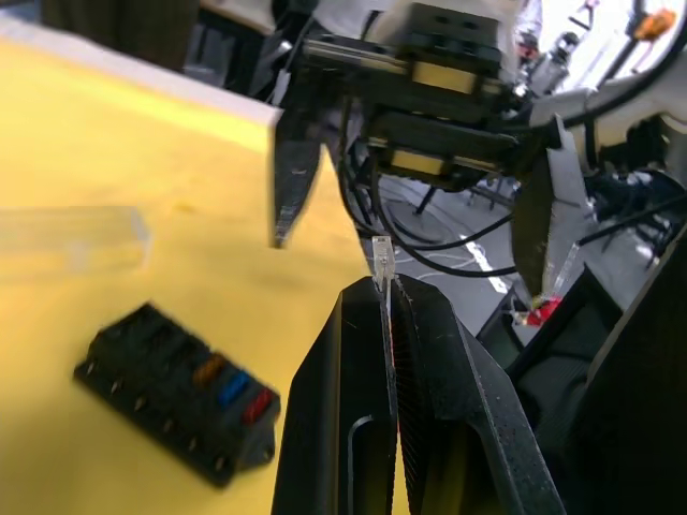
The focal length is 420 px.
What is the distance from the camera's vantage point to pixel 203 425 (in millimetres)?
180

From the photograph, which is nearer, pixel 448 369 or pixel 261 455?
pixel 448 369

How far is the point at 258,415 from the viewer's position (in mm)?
185

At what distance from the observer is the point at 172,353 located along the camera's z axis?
19.3cm

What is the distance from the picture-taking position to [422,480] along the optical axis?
0.062 m

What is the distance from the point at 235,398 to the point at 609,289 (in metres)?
0.471

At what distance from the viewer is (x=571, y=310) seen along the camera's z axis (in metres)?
0.573

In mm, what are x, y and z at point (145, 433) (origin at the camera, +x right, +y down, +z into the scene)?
(-90, 82, 189)

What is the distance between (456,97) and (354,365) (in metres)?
0.137

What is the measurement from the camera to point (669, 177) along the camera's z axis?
9.65 inches

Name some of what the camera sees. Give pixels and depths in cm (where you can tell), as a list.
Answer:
- fuse box (177,392): 18.4 cm
- clear cover (71,239)
- pale fuse (383,258)

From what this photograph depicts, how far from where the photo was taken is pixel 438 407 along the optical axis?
5.9 centimetres

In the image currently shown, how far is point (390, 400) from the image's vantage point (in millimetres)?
59

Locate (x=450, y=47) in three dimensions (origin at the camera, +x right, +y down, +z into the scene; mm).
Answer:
(39, -76, 155)

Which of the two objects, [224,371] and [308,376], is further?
[224,371]

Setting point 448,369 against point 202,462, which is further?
point 202,462

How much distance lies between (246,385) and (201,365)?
0.023m
